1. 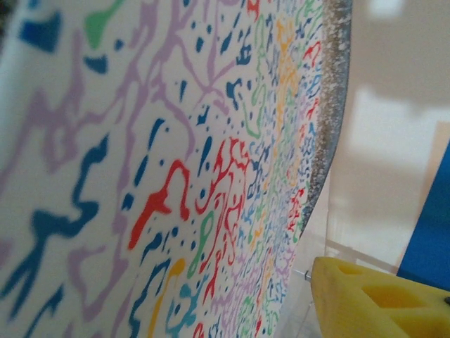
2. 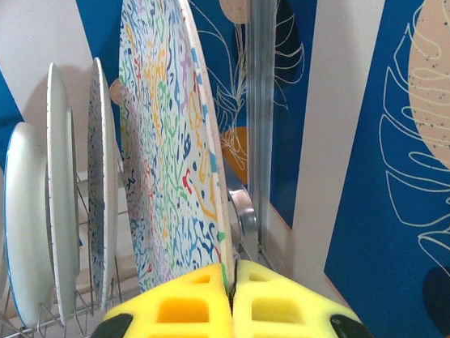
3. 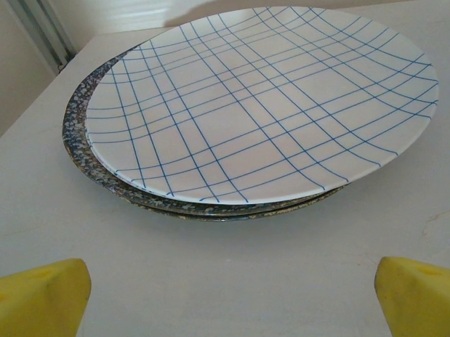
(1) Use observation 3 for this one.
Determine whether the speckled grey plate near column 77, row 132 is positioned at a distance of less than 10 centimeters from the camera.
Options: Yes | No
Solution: No
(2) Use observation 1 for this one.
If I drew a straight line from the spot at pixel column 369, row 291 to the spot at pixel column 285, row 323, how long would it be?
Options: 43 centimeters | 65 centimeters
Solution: 43 centimeters
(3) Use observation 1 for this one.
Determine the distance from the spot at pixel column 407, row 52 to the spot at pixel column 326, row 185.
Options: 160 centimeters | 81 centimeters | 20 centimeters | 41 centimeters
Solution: 20 centimeters
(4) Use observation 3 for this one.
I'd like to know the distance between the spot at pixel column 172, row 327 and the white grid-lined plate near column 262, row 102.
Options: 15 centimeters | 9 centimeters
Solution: 15 centimeters
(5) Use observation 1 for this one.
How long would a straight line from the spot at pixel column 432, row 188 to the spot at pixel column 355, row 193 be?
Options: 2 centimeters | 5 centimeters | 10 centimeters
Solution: 10 centimeters
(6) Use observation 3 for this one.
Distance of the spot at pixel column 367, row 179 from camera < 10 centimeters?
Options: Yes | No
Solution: No
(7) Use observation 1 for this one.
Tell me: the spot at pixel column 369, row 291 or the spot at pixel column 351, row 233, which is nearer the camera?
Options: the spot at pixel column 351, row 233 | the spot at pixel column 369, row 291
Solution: the spot at pixel column 369, row 291
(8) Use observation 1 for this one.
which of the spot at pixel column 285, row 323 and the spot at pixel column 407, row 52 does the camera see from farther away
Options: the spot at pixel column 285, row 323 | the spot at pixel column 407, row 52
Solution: the spot at pixel column 285, row 323
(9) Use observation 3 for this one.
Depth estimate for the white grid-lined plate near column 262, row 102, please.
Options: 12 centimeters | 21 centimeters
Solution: 21 centimeters
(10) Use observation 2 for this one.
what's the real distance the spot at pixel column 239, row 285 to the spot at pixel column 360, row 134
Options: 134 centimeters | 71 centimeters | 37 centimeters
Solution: 37 centimeters
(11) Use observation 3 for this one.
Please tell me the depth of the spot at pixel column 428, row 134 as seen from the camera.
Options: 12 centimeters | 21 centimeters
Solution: 21 centimeters
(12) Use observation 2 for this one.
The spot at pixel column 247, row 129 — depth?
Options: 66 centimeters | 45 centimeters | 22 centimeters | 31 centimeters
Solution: 66 centimeters
